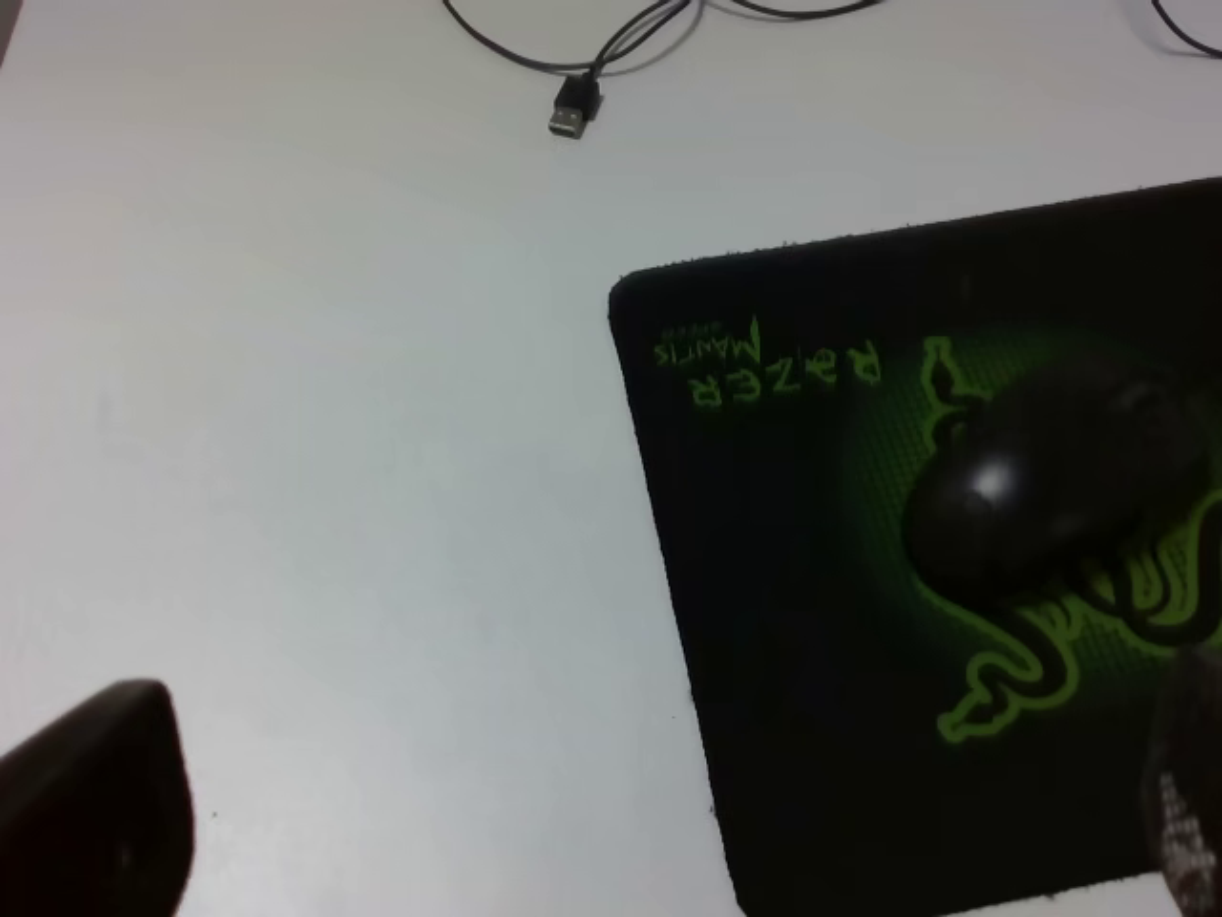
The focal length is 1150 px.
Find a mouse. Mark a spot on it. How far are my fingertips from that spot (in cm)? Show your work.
Where the fingertips would meet: pixel (654, 746), depth: about 12.4 cm
Mouse: pixel (1083, 457), depth: about 36.2 cm
Ahead = object depth - fingertip depth = 36.2 - 12.4 = 23.8 cm
Right of the fingertips: about 14.0 cm
Down from the fingertips: about -3.2 cm
Distance = sqrt(ahead^2 + right^2 + down^2) = sqrt(23.8^2 + 14.0^2 + (-3.2)^2) = 27.8 cm
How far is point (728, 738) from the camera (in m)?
0.355
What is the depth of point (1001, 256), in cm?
45.1
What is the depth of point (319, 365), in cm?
43.5
